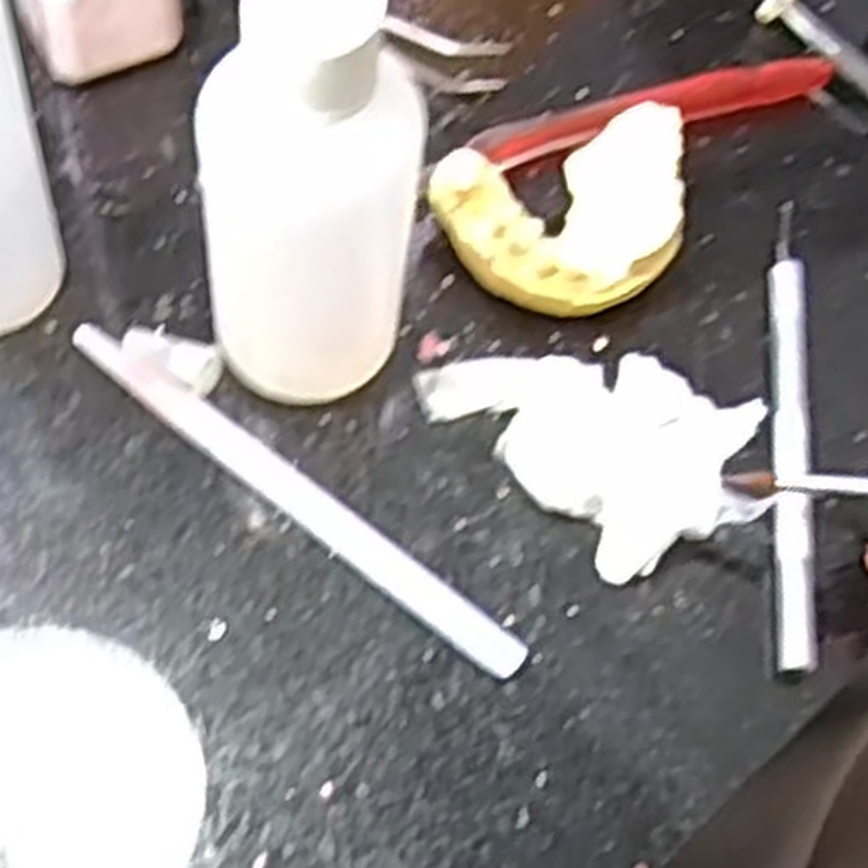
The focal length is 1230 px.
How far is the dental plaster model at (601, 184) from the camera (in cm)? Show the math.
Edge pixels: (428, 206), (683, 206)
Physical span across the line of sight ≈ 6.8 cm
Span in the image = 683 - 428 = 255 px
Depth = focal length * physical span / span in the image = 1230 * 6.8 / 255 = 32.8 cm
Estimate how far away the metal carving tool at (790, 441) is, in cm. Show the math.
Edge pixels: (784, 207), (796, 679)
Physical span across the line of sight ≈ 12.0 cm
Span in the image = sqrt((796 - 784)^2 + (679 - 207)^2) = 472 px
Depth = focal length * physical span / span in the image = 1230 * 12.0 / 472 = 31.3 cm
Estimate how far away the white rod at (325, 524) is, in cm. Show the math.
Edge pixels: (77, 329), (521, 671)
Physical span across the line of sight ≈ 13.7 cm
Span in the image = sqrt((521 - 77)^2 + (671 - 329)^2) = 560 px
Depth = focal length * physical span / span in the image = 1230 * 13.7 / 560 = 30.1 cm
